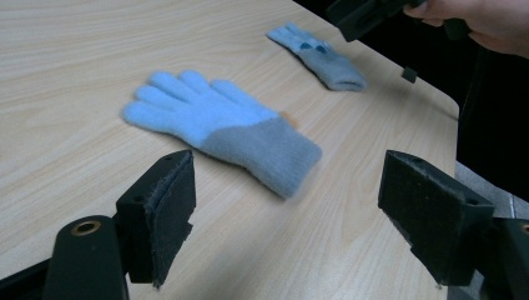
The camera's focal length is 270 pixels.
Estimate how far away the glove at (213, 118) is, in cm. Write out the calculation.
Real size ≈ 13.0 cm
Edge pixels: (145, 86), (312, 166)
Size in the image = √((312 − 145)² + (166 − 86)²) = 185 px
Distance from the camera = focal length × real size / size in the image = 270 × 13.0 / 185 = 19.0 cm
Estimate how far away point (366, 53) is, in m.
0.409
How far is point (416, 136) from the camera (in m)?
0.289
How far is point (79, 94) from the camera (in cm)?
17.6
